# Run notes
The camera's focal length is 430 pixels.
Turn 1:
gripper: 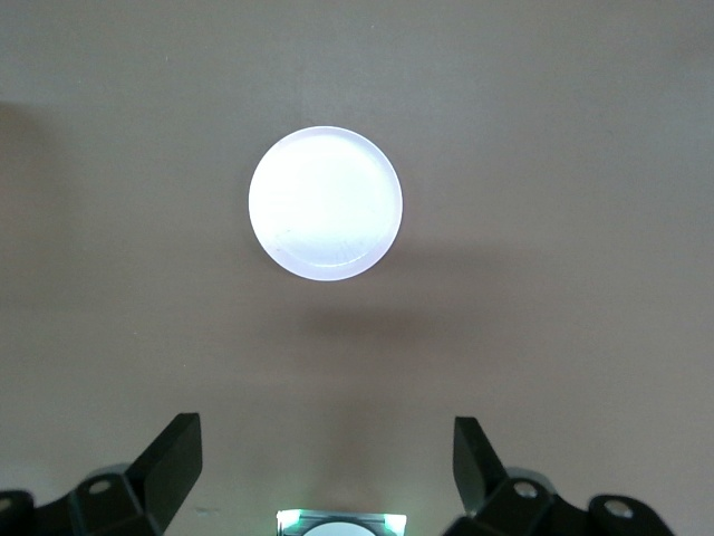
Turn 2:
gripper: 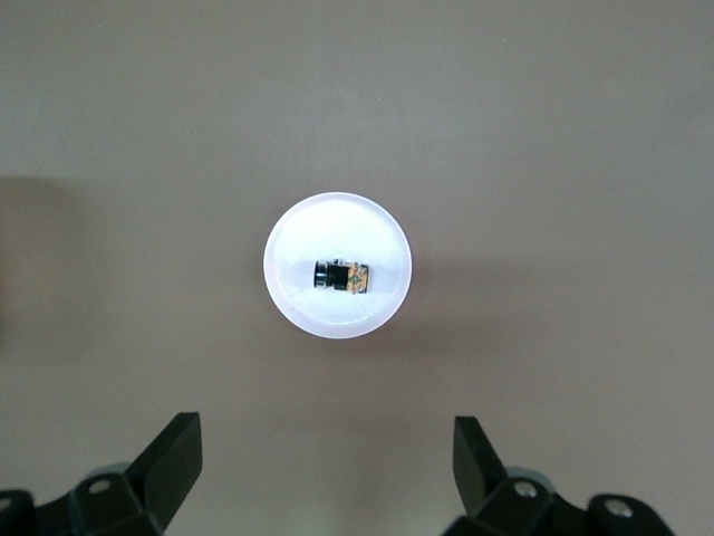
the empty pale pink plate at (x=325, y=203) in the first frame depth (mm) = 531
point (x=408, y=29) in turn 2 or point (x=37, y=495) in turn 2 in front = point (x=408, y=29) in turn 2
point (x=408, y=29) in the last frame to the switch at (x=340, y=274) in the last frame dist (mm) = 299
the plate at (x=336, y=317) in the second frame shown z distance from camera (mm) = 563
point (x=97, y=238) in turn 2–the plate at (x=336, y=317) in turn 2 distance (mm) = 333
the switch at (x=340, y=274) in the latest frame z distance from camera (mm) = 526
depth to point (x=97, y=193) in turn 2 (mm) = 556
